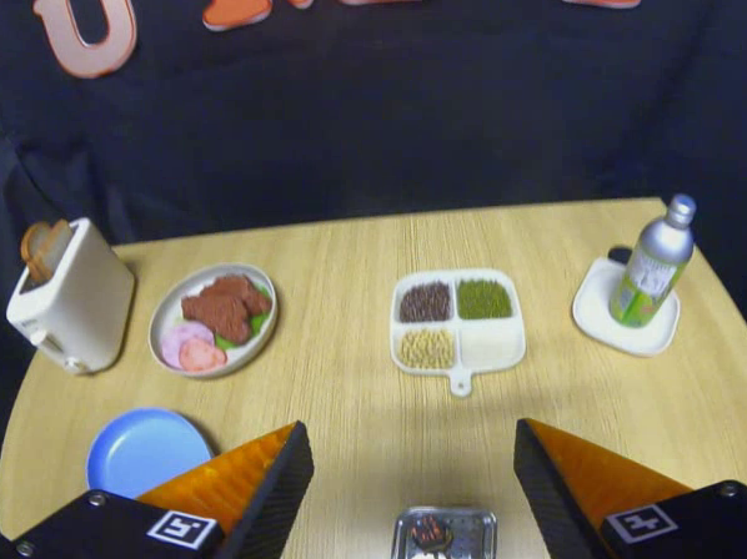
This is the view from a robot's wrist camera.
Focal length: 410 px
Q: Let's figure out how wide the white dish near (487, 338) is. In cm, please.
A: 15.6 cm
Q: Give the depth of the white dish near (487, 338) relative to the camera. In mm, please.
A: 454 mm
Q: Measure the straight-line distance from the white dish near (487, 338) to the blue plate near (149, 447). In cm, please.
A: 44.2 cm
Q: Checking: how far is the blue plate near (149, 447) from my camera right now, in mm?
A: 373 mm
